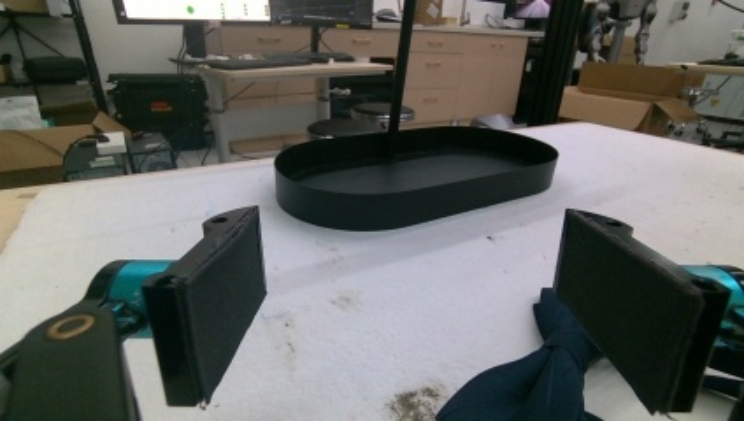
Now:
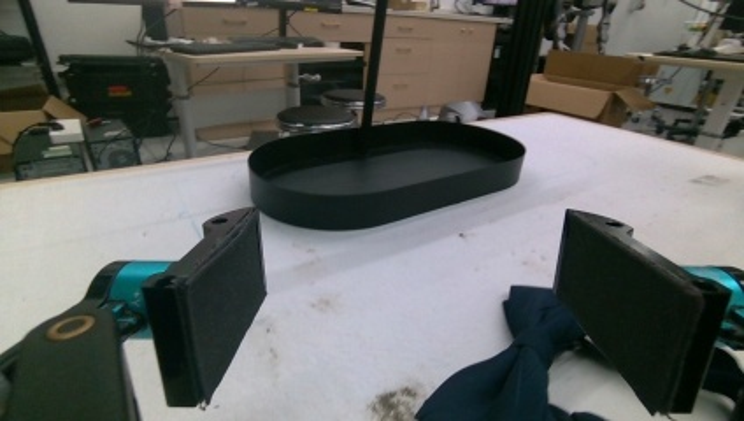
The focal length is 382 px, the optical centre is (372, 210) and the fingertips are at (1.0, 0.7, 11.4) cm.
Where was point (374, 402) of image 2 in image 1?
[393, 401]
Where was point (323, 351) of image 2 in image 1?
[342, 348]
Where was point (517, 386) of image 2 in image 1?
[548, 386]
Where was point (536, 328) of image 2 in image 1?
[568, 331]
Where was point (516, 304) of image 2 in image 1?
[547, 307]
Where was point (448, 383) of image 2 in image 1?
[472, 383]
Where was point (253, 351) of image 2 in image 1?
[270, 345]
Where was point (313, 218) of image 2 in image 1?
[336, 218]
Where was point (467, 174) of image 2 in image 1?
[496, 177]
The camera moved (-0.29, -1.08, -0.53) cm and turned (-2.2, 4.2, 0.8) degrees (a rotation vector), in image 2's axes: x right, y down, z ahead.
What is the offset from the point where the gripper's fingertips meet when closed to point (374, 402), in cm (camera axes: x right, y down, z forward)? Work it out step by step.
Match in image 1: (393, 401)
Lens distortion: small
Corrected for the turn = (393, 401) rotated by (2.2, -4.2, -0.8) degrees = (367, 383)
Disparity in y = 383 - 402 = -19 px
Pixels from centre = 383 - 210 = 173 px
Depth = (focal length * move down - pixels from centre * move ahead) / disparity = (382 * (-1.08) - 173 * (-0.53)) / (-19) = (-412.56 - (-91.69)) / (-19) = -320.87 / (-19) = 16.9 cm
Right of the camera = (x - centre x) * depth / focal length = (374 - 372) * 16.9 / 382 = 0.1 cm
Down from the camera = (y - centre y) * depth / focal length = (402 - 210) * 16.9 / 382 = 8.5 cm
From the fingertips = (right, down, depth) - fingertips = (0.1, 8.5, 16.9) - (1.0, 0.7, 11.4) = (-0.9, 7.8, 5.5) cm
Would closing now pinch that exact spot? no
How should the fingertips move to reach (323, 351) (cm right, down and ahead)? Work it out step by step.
Match in image 1: (342, 348)
Lens distortion: small
Corrected for the turn = (342, 348) rotated by (2.2, -4.2, -0.8) degrees = (316, 333)
Disparity in y = 333 - 351 = -18 px
Pixels from centre = 333 - 210 = 123 px
Depth = (focal length * move down - pixels from centre * move ahead) / disparity = (382 * (-1.08) - 123 * (-0.53)) / (-18) = (-412.56 - (-65.19)) / (-18) = -347.37 / (-18) = 19.3 cm
Right of the camera = (x - centre x) * depth / focal length = (323 - 372) * 19.3 / 382 = -2.5 cm
Down from the camera = (y - centre y) * depth / focal length = (351 - 210) * 19.3 / 382 = 7.1 cm
From the fingertips = (right, down, depth) - fingertips = (-2.5, 7.1, 19.3) - (1.0, 0.7, 11.4) = (-3.5, 6.4, 7.9) cm
Would closing now pinch that exact spot? no
